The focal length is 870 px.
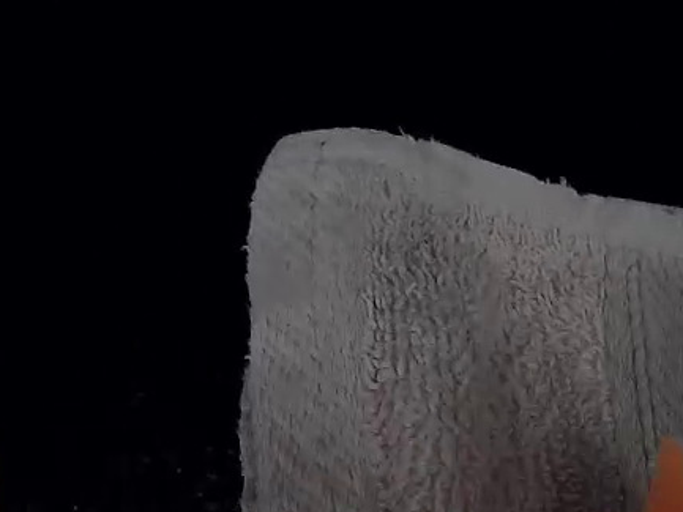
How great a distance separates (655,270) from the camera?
15.9cm

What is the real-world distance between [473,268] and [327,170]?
35 millimetres

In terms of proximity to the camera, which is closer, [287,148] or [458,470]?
[458,470]

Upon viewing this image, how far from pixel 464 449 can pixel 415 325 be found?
0.082ft

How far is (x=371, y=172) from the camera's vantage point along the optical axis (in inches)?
6.74

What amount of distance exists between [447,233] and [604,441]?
0.165 feet

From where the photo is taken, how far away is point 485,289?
164mm

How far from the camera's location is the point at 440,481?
0.152 metres

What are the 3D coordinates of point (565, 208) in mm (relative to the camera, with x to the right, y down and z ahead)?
(44, -10, 167)

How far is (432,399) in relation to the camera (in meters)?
0.157

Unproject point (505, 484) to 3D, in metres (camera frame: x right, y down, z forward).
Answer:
(0.030, 0.041, 0.152)

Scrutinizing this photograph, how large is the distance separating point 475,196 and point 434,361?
3.4 centimetres

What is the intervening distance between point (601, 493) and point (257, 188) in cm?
9.1

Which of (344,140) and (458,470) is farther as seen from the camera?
(344,140)

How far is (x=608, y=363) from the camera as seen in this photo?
15.8 cm

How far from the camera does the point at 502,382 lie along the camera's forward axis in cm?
15.8

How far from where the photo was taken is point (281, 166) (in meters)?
0.176

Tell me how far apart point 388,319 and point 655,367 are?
5.2 cm

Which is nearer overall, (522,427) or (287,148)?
(522,427)

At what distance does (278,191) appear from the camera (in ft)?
0.572

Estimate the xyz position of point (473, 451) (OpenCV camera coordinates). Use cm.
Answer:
(2.4, 3.5, 15.4)
